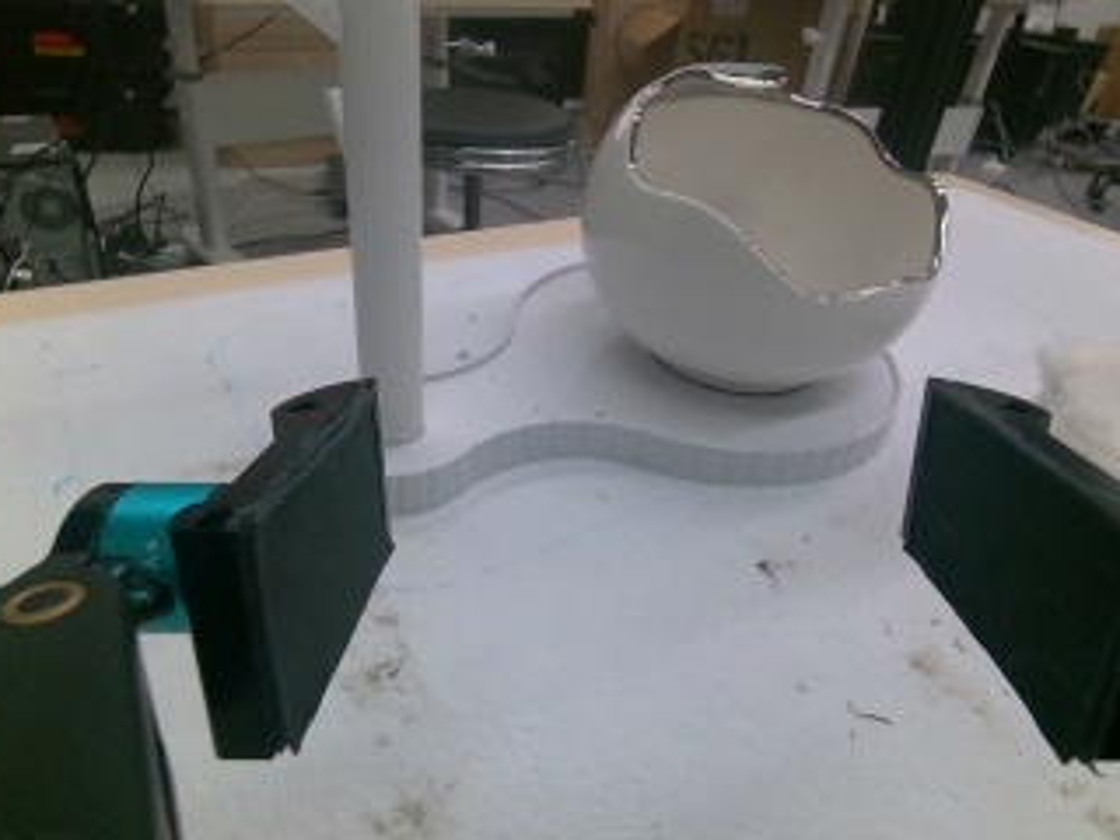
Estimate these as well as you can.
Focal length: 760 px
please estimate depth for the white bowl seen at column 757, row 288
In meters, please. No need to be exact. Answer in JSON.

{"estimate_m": 0.24}

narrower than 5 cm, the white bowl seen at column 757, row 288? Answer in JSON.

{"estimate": false}

